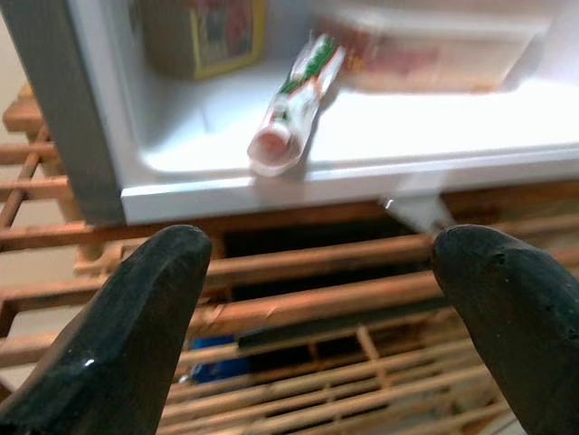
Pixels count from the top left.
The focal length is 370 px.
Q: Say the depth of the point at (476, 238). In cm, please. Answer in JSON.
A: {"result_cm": 8.5}
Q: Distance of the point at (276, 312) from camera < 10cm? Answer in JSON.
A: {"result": false}
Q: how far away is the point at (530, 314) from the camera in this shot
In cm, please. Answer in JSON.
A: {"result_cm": 6.5}
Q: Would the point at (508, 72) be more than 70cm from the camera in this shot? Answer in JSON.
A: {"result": false}
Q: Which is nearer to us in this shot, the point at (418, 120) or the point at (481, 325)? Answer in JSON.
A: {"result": "point at (481, 325)"}
